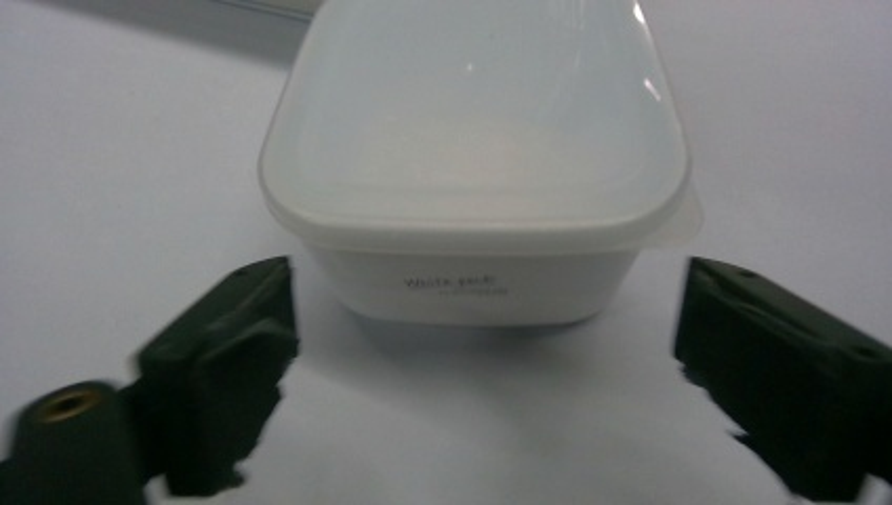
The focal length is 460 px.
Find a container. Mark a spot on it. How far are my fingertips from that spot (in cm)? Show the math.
Where the fingertips would meet: at (481, 278), depth: about 11.2 cm
Container: at (474, 158), depth: about 11.9 cm
Ahead = object depth - fingertip depth = 11.9 - 11.2 = 0.7 cm
Right of the fingertips: about -0.1 cm
Down from the fingertips: about -3.1 cm
Distance = sqrt(ahead^2 + right^2 + down^2) = sqrt(0.7^2 + (-0.1)^2 + (-3.1)^2) = 3.2 cm
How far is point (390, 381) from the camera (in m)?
0.16
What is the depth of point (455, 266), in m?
0.12
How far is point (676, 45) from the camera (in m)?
0.25
